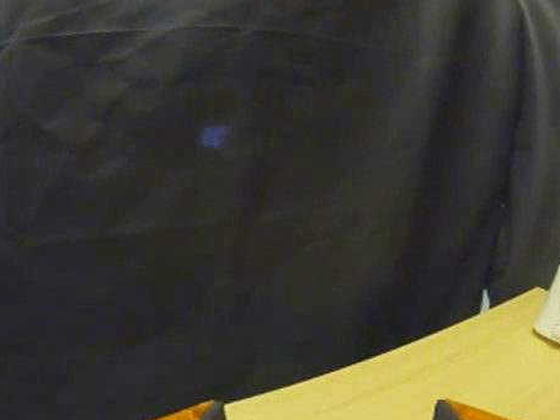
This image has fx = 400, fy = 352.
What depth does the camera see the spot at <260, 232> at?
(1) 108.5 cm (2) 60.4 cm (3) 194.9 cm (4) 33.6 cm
(2)

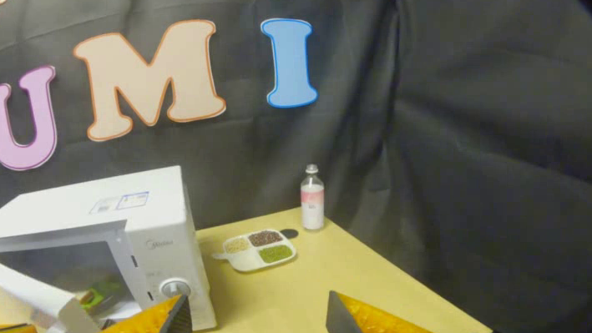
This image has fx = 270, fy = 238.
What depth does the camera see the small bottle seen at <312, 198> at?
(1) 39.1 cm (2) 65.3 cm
(2)

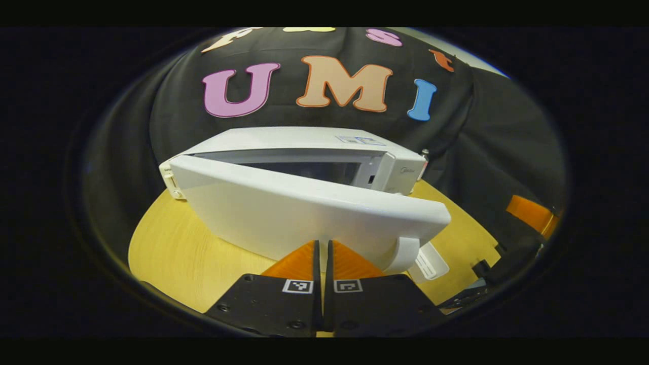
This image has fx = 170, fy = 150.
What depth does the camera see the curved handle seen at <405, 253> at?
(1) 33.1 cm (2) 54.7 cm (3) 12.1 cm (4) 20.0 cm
(3)

